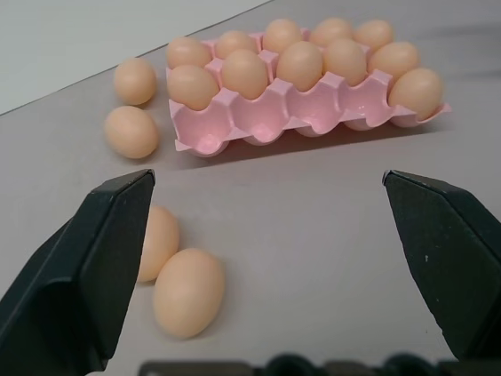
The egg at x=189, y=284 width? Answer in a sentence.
That'd be about 1.5 in.
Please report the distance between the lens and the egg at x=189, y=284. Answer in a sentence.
It's roughly 7.1 in from the lens.
